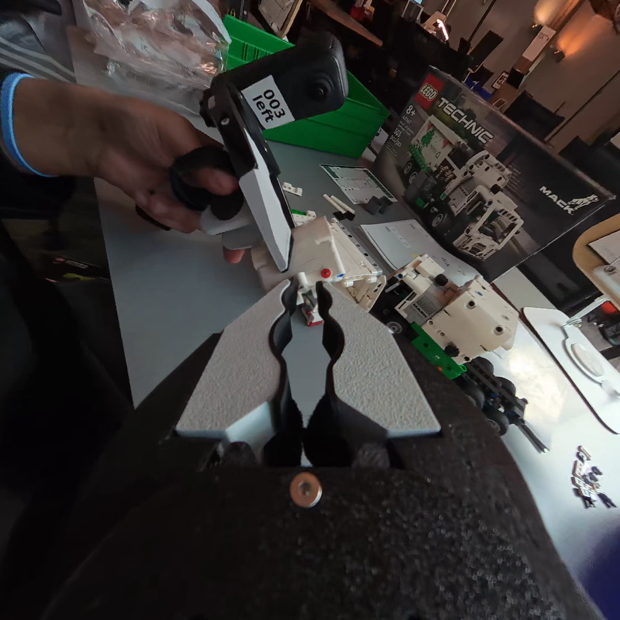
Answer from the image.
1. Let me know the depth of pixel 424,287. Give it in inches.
10.5
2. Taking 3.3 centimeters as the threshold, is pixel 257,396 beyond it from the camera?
yes
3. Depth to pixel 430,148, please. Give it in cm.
48.4
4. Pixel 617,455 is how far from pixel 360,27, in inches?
143.4
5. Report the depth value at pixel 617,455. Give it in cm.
35.7
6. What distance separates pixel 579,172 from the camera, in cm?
35.3
